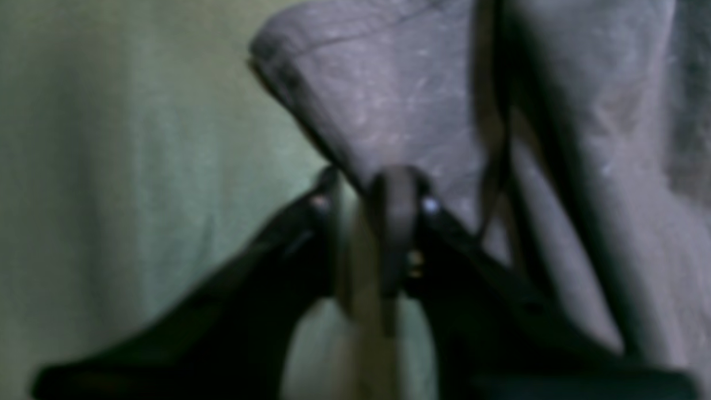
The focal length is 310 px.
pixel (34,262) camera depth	11 cm
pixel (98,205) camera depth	11 cm
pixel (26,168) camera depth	11 cm
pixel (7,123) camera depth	11 cm
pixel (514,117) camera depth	12 cm
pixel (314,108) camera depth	11 cm
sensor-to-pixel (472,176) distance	12 cm
